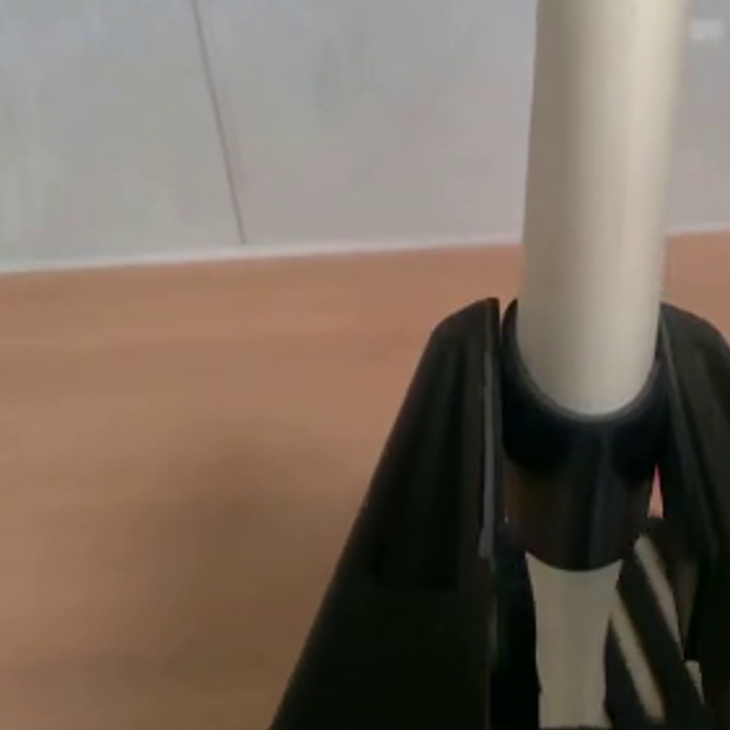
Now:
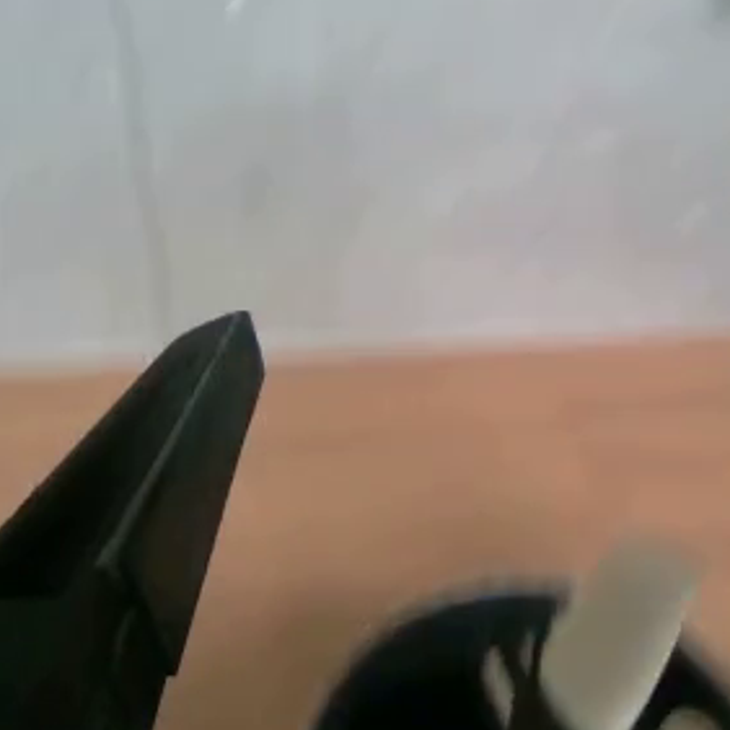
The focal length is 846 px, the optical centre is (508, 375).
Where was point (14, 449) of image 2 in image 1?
[90, 351]
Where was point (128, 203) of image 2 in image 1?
[196, 93]
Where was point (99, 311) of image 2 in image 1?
[177, 212]
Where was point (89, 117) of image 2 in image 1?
out of view
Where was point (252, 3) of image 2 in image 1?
out of view
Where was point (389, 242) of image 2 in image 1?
[474, 130]
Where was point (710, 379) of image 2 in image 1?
out of view
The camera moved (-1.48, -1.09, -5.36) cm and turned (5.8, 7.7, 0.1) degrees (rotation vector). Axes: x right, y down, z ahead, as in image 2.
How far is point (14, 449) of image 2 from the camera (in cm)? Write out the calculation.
Same point in image 1: (90, 351)
Lens distortion: small
Without the rotation = (90, 351) rotated by (-5.8, -7.7, -0.1) degrees = (-64, 439)
Parallax in x = -64 - 14 = -78 px
Pixels from centre = -64 - 508 = -572 px
Depth = (focal length * move right - pixels from centre * move ahead) / parallax = (846 * (-1.48) - (-572) * (-5.36)) / (-78) = (-1252.08 - 3065.92) / (-78) = -4318 / (-78) = 55.4 cm
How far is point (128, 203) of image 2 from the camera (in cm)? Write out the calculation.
Same point in image 1: (196, 93)
Lens distortion: small
Without the rotation = (196, 93) rotated by (-5.8, -7.7, -0.1) degrees = (70, 172)
Parallax in x = 70 - 128 = -58 px
Pixels from centre = 70 - 508 = -438 px
Depth = (focal length * move right - pixels from centre * move ahead) / parallax = (846 * (-1.48) - (-438) * (-5.36)) / (-58) = (-1252.08 - 2347.68) / (-58) = -3599.76 / (-58) = 62.1 cm
